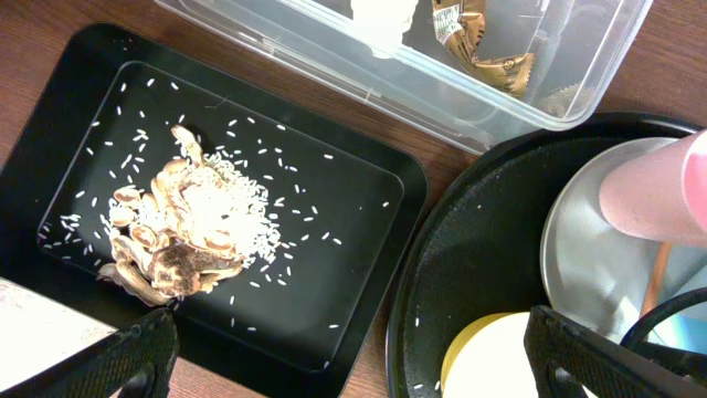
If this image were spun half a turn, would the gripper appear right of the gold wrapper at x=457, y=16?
Yes.
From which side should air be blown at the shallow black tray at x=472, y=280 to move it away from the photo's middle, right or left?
Left.
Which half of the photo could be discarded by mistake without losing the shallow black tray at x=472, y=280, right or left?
Left.
